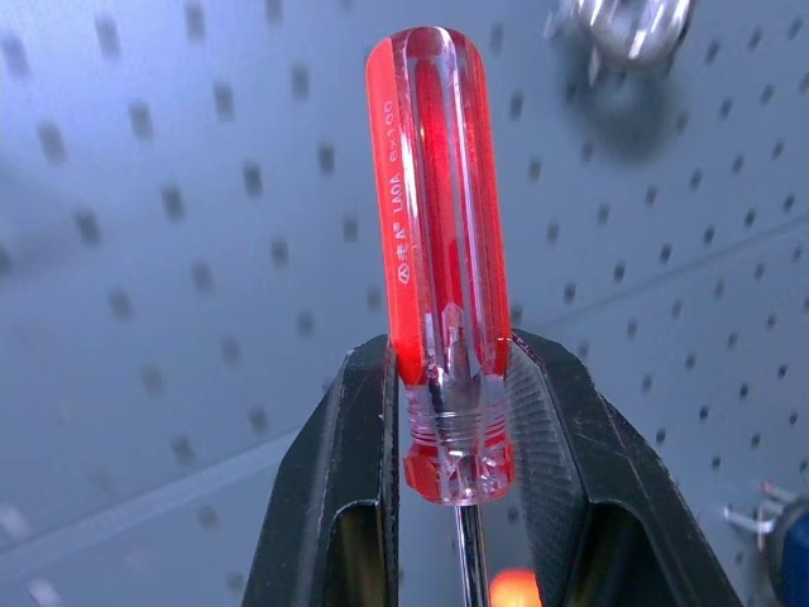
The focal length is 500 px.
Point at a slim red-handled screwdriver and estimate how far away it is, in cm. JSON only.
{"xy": [427, 104], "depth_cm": 9.0}
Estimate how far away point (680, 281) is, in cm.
21.4
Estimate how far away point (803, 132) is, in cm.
22.4
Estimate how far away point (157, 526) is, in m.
0.160
